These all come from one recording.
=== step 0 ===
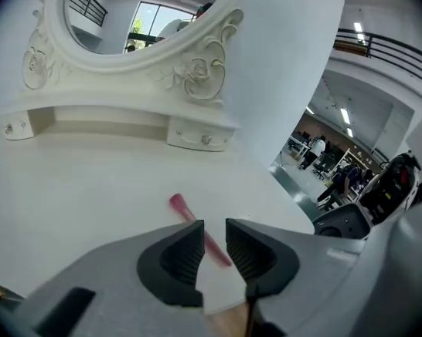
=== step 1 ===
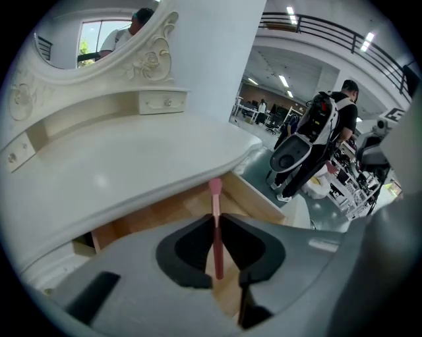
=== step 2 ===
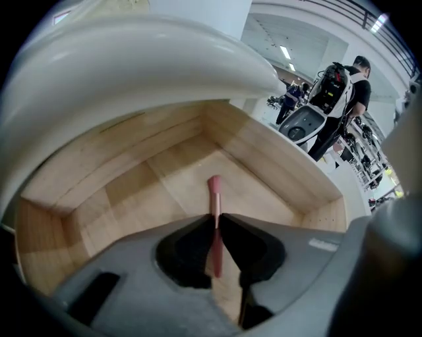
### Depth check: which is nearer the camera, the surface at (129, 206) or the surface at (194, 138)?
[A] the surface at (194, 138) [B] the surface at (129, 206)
B

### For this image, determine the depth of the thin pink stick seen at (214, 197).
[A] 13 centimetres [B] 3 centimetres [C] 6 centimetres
A

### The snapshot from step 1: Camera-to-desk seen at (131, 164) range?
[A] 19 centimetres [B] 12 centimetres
B

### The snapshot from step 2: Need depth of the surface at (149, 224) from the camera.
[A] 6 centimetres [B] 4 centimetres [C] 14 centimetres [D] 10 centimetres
D

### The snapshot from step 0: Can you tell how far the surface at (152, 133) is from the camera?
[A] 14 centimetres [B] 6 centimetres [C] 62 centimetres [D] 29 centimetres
D

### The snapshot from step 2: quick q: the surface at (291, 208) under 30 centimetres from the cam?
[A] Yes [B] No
A

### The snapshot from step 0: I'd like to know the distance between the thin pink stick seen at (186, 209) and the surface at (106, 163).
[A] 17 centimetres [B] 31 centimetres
A

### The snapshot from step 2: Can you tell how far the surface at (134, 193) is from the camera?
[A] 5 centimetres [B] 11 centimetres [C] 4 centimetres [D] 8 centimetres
B

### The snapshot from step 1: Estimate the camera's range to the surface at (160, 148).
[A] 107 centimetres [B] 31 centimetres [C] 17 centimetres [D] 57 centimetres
C

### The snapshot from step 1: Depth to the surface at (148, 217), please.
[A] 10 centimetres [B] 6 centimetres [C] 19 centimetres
C

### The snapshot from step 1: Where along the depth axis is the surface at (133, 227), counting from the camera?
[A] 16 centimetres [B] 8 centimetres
A

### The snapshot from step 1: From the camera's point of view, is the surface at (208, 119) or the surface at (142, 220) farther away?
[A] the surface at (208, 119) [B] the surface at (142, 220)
A

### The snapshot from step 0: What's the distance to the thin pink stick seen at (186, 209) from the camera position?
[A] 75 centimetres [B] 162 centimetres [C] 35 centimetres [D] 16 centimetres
D

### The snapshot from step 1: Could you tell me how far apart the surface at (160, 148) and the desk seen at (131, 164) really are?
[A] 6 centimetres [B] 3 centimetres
A

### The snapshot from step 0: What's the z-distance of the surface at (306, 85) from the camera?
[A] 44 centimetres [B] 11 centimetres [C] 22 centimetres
A

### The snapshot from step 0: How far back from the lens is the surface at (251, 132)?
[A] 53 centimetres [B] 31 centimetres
A

